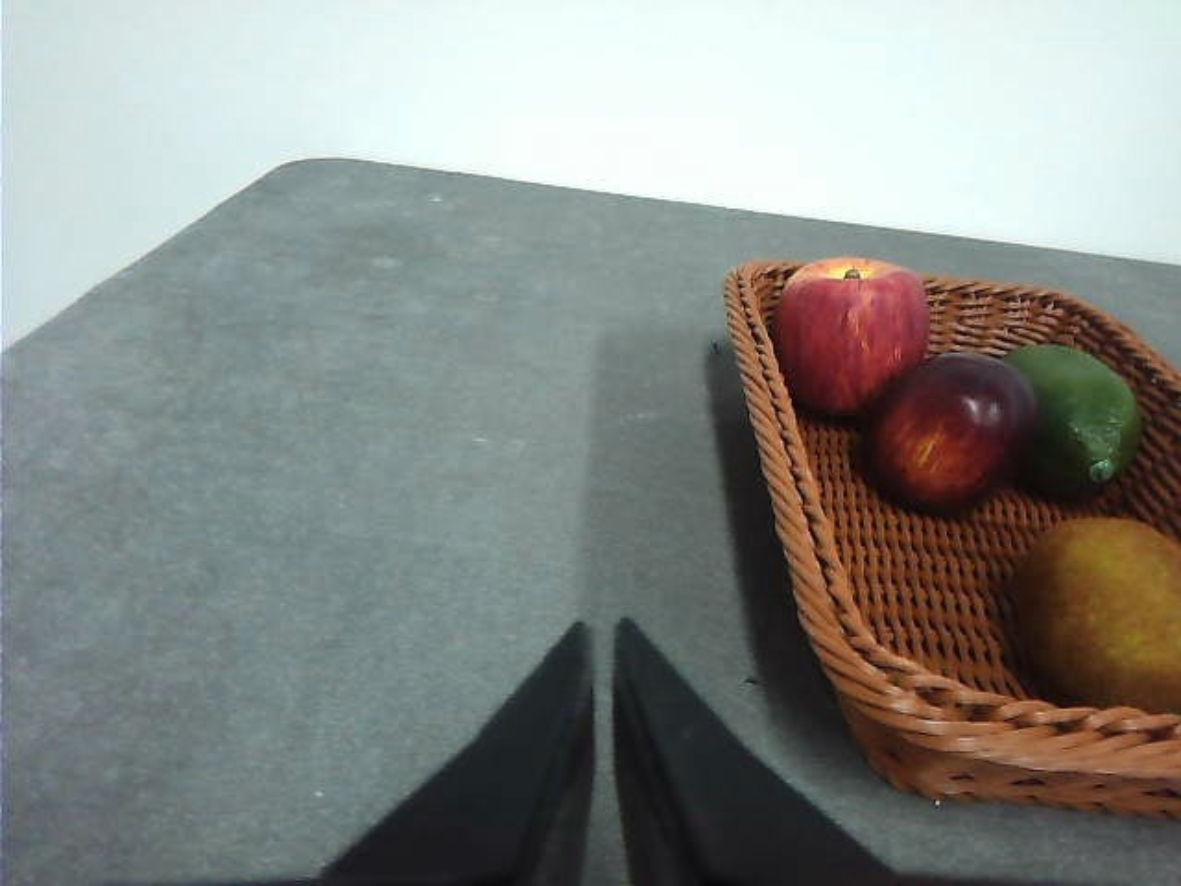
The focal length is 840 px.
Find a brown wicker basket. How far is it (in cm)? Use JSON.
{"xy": [807, 523], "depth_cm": 24.8}
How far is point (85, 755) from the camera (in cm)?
22.2
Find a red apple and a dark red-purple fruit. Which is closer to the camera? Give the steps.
Red apple: at (849, 331), depth ≈ 36.1 cm
Dark red-purple fruit: at (945, 431), depth ≈ 31.8 cm
Compare the depths: 31.8 < 36.1
Closer to the camera: dark red-purple fruit
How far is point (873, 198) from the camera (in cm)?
70.1
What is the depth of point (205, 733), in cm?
23.2
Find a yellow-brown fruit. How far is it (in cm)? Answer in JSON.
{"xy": [1102, 611], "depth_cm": 24.1}
